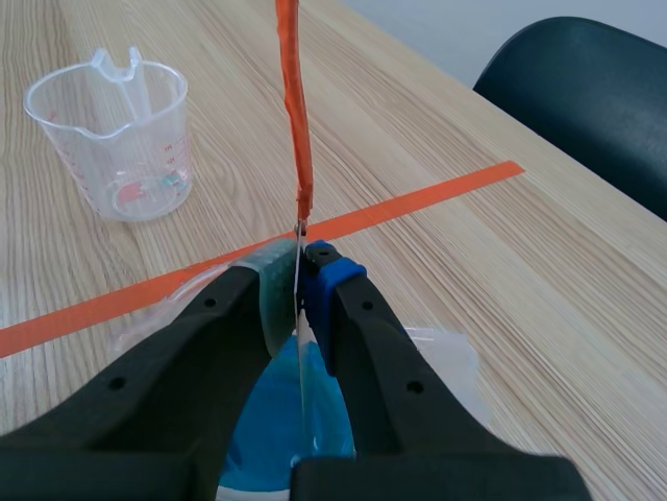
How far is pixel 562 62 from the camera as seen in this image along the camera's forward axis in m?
0.468

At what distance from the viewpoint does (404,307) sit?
10.52 inches

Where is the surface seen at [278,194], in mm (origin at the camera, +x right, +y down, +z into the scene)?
(-50, -43, 330)

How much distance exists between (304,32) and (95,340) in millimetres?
485

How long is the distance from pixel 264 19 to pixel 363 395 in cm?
62.2

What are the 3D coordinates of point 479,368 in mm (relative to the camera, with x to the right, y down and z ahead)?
(83, 72, 242)

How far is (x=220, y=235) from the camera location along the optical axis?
29.6cm

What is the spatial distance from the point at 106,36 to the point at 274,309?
555mm

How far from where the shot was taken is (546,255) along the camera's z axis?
12.16 inches

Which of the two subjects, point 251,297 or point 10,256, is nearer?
point 251,297

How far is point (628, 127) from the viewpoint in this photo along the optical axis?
423 mm

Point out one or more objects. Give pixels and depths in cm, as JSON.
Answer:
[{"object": "plate", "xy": [273, 428], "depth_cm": 19.7}]

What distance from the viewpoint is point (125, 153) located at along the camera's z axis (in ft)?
0.790

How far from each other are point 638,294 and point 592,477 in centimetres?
14.6

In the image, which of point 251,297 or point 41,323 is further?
point 41,323

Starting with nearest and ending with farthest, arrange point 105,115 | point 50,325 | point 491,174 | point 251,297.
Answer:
point 251,297 → point 50,325 → point 105,115 → point 491,174

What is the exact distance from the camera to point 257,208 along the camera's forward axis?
31.8 centimetres

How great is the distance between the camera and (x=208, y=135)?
14.90 inches
